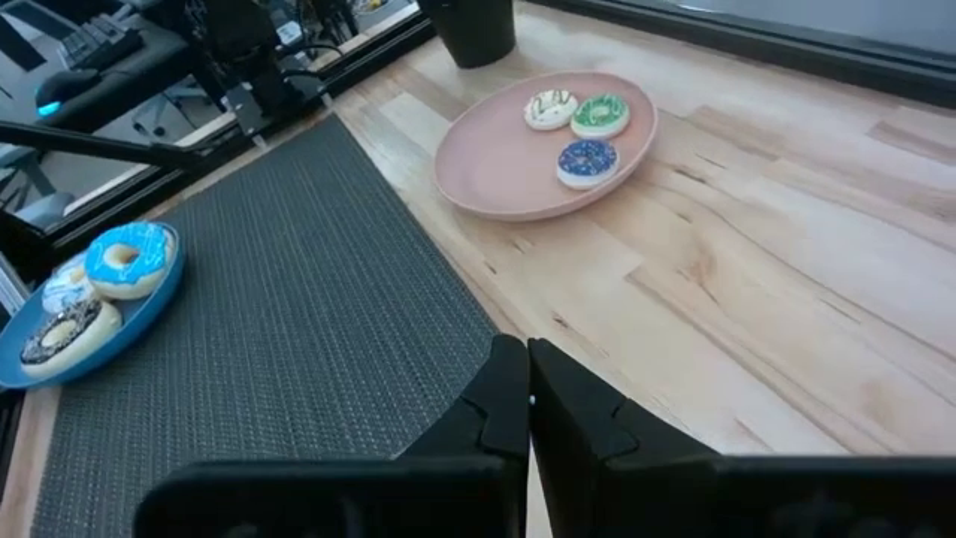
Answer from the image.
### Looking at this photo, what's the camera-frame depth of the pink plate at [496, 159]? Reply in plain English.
Looks like 447 mm.

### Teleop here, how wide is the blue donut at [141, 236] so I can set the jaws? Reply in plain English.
Roughly 79 mm.

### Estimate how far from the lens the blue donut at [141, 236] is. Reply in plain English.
Roughly 487 mm from the viewpoint.

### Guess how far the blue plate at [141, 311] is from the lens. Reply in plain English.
I'd say 435 mm.

